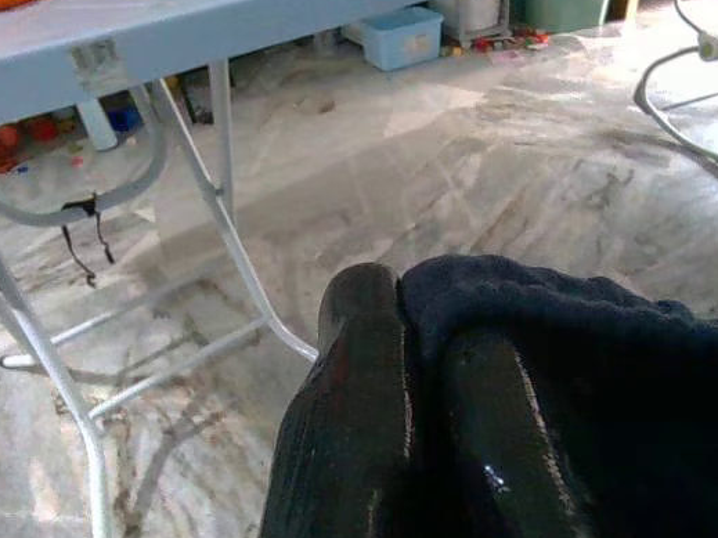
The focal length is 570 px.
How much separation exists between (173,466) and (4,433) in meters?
0.359

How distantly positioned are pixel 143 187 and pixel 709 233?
48.28 inches

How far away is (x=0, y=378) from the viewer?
1193mm

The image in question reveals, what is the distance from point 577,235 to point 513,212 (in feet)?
0.570

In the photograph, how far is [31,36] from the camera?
409 mm

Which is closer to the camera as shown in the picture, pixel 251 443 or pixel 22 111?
pixel 22 111

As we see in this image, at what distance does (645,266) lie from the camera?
1.226 metres

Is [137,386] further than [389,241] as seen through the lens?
No

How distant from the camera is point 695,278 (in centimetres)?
118.4

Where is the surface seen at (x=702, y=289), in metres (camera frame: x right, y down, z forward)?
(0.717, 0.044, 1.156)

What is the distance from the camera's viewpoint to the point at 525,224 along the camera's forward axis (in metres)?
1.386

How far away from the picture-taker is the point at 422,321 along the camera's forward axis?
7.6cm

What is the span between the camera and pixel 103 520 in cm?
86.4

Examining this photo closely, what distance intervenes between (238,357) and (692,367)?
1.129m

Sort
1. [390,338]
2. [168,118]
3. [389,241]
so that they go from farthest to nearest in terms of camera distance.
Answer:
[389,241] > [168,118] > [390,338]

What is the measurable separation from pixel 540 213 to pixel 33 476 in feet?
3.976

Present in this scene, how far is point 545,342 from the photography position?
7.8 cm

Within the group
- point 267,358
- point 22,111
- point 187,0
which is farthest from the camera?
point 267,358

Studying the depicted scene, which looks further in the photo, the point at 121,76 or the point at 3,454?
the point at 3,454

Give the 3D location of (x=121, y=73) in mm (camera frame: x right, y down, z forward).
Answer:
(-173, -142, 418)

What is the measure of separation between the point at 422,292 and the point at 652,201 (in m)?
1.533

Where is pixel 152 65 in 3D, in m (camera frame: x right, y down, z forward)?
(-0.154, -0.153, 0.429)

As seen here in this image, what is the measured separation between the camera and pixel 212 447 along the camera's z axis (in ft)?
3.293
